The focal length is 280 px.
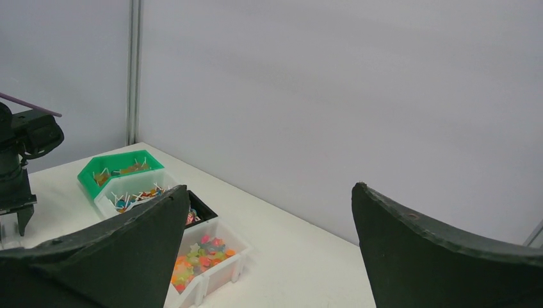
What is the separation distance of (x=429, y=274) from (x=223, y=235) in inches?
22.80

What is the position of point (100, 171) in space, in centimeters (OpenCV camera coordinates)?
(-47.0, 4.0, 75.6)

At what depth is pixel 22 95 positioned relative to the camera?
2.272 ft

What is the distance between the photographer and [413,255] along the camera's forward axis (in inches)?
3.31

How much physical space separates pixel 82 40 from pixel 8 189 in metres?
0.481

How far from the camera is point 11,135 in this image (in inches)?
17.00

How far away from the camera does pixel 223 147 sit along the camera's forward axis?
87.9 centimetres

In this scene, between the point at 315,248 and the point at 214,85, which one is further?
the point at 214,85

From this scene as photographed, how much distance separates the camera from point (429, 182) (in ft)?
2.108

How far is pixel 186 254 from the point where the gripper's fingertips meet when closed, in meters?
0.508

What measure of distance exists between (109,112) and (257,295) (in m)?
0.768

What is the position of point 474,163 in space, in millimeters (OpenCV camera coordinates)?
(439, 16, 592)

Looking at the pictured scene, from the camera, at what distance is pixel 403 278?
0.296 ft

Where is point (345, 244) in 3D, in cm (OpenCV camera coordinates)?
(20.8, 24.8, 77.7)

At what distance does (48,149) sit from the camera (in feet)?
1.655

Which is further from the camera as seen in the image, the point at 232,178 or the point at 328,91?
the point at 232,178

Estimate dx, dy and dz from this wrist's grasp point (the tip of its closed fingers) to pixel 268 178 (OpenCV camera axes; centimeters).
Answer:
(-0.8, 4.9, 68.8)

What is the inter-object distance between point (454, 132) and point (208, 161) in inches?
27.31

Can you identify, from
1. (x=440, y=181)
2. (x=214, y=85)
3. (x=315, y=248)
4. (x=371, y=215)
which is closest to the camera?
(x=371, y=215)

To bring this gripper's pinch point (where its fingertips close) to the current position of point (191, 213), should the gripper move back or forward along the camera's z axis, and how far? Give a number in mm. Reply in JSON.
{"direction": "forward", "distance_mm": 517}

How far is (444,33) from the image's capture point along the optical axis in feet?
1.814

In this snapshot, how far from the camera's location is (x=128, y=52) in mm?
908

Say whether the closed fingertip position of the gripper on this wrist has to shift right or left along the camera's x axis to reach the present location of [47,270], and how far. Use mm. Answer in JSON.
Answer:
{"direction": "left", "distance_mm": 44}

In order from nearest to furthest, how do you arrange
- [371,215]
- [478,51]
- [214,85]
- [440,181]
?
1. [371,215]
2. [478,51]
3. [440,181]
4. [214,85]

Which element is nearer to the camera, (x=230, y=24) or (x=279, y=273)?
(x=279, y=273)

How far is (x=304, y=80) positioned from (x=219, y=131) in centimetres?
31.8

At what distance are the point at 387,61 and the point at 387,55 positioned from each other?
0.040ft
